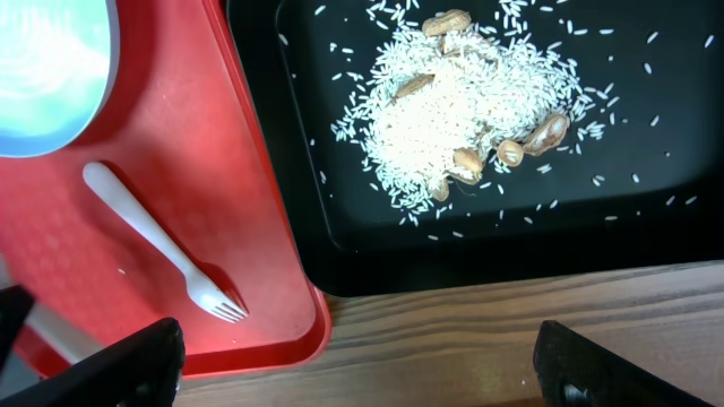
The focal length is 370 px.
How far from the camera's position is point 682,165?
0.210 metres

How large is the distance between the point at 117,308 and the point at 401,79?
0.976 feet

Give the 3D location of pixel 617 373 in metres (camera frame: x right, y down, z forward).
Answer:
(0.047, 0.031, 0.066)

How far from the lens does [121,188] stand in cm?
25.7

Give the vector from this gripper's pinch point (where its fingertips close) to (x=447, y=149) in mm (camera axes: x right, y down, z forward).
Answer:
(52, -66, 119)

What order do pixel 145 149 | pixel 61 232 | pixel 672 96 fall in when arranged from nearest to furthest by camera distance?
pixel 672 96 < pixel 145 149 < pixel 61 232

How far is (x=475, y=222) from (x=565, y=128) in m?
0.076

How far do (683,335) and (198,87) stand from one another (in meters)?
0.367

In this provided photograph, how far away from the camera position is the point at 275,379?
1.055ft

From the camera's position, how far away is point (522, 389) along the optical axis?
29.1cm

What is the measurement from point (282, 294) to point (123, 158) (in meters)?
0.148

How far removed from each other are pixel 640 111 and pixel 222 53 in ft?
0.791

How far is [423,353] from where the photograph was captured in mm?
289

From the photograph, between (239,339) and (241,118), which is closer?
(241,118)

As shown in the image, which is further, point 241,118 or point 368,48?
point 241,118

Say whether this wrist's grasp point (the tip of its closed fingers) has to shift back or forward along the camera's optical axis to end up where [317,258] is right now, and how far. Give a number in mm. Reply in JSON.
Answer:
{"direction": "forward", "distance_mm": 143}

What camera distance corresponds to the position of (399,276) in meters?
0.236

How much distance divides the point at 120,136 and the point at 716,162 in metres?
0.368

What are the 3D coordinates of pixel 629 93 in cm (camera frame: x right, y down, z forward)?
(14.8, -6.0, 19.8)

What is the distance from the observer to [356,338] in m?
0.291

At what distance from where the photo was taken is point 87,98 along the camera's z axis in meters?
0.233

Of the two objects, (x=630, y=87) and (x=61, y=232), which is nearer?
(x=630, y=87)

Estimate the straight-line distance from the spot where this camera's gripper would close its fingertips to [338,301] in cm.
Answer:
18.9

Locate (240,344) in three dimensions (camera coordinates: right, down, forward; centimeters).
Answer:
(-9.9, 11.9, 30.7)

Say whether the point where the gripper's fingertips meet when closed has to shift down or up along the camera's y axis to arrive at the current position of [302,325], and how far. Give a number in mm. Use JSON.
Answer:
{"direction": "down", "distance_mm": 62}

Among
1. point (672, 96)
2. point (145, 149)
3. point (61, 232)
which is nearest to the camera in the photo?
point (672, 96)

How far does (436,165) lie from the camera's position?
22.1 cm
